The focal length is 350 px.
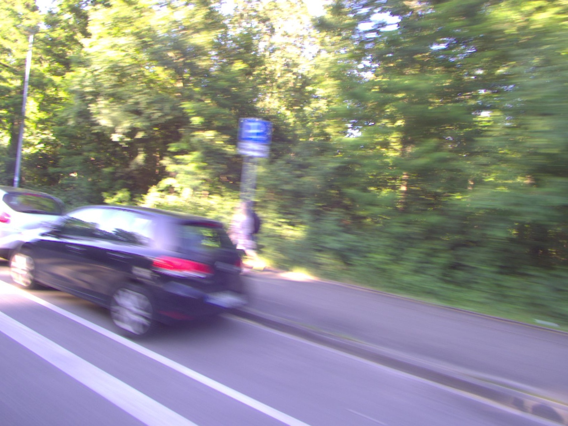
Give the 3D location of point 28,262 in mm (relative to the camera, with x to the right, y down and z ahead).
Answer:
(-3826, 713, 5039)

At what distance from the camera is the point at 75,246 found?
448 cm

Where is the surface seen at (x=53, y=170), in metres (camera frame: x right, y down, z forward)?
(-11.04, -1.94, 16.24)

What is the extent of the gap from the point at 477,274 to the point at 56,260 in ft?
28.9

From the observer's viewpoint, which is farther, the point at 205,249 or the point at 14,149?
the point at 14,149

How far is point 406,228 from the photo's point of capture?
1006cm

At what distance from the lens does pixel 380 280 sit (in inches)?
335

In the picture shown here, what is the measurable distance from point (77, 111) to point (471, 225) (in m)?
14.5

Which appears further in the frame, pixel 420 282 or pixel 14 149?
pixel 14 149

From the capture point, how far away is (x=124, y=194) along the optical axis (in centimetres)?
1506

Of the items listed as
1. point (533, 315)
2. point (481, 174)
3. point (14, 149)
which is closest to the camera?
point (533, 315)

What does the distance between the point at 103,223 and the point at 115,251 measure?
22.3 inches

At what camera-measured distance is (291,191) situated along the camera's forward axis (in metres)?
11.6

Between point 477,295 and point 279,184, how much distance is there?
6.05 m

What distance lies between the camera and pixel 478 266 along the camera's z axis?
852 cm

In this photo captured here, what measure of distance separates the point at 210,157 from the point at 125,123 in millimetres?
3173

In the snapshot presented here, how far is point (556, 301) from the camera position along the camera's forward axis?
7281 millimetres

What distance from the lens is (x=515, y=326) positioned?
21.5 ft

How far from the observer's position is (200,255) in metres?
4.00

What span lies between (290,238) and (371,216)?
2.48 metres

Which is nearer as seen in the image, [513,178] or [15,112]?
[513,178]

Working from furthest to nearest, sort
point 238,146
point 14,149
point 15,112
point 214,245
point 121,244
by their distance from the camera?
point 14,149, point 15,112, point 238,146, point 214,245, point 121,244

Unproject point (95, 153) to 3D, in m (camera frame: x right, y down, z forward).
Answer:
(-9.24, -2.82, 16.80)
